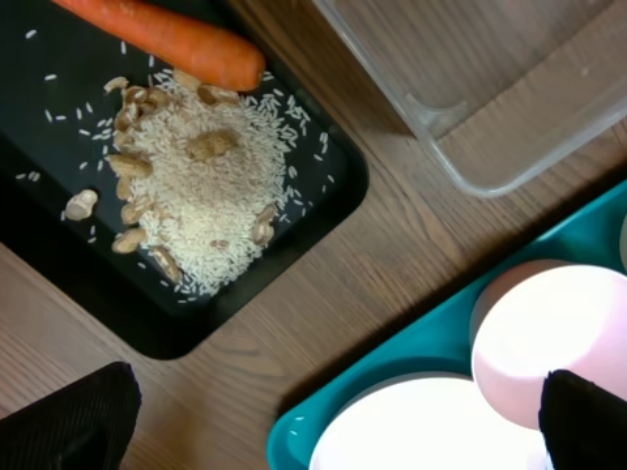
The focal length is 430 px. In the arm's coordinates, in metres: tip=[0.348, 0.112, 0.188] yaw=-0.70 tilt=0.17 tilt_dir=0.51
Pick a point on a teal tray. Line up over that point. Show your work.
Teal tray: pixel (431, 346)
Spot straight below the gripper: (322, 200)
Gap right in the image ≈ 0.082 m
Gap up in the image ≈ -0.110 m
Image right, in the arm's axes = (cos(yaw), sin(yaw)) = (cos(-0.70), sin(-0.70)) = (0.765, -0.644)
Image up, in the arm's axes = (-sin(yaw), cos(yaw)) = (0.644, 0.765)
Move = gap right × image right + gap up × image up = 0.082 × (0.765, -0.644) + (-0.110) × (0.644, 0.765) = (-0.008, -0.137) m
Goal = tip + move = (0.348, 0.112) + (-0.008, -0.137) = (0.340, -0.025) m
Distance to move = √((-0.008)² + (-0.137)²) = 0.137 m
Lined up before the move (within 0.02 m)? 0.137 ≥ 0.02, so no
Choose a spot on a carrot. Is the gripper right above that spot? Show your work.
Carrot: pixel (190, 43)
Spot straight below the gripper: (322, 200)
Gap right in the image ≈ -0.070 m
Gap up in the image ≈ 0.090 m
Image right, in the arm's axes = (cos(yaw), sin(yaw)) = (cos(-0.70), sin(-0.70)) = (0.765, -0.644)
Image up, in the arm's axes = (-sin(yaw), cos(yaw)) = (0.644, 0.765)
Move = gap right × image right + gap up × image up = -0.070 × (0.765, -0.644) + 0.090 × (0.644, 0.765) = (0.004, 0.114) m
Goal = tip + move = (0.348, 0.112) + (0.004, 0.114) = (0.352, 0.226) m
Distance to move = √(0.004² + 0.114²) = 0.114 m
Lined up (within 0.02 m)? 0.114 ≥ 0.02, so no
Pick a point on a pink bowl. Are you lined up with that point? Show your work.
Pink bowl: pixel (564, 313)
Spot straight below the gripper: (322, 200)
Gap right in the image ≈ 0.170 m
Gap up in the image ≈ -0.076 m
Image right, in the arm's axes = (cos(yaw), sin(yaw)) = (cos(-0.70), sin(-0.70)) = (0.765, -0.644)
Image up, in the arm's axes = (-sin(yaw), cos(yaw)) = (0.644, 0.765)
Move = gap right × image right + gap up × image up = 0.170 × (0.765, -0.644) + (-0.076) × (0.644, 0.765) = (0.081, -0.168) m
Goal = tip + move = (0.348, 0.112) + (0.081, -0.168) = (0.429, -0.056) m
Distance to move = √(0.081² + (-0.168)²) = 0.187 m
Lined up (within 0.02 m)? 0.187 ≥ 0.02, so no
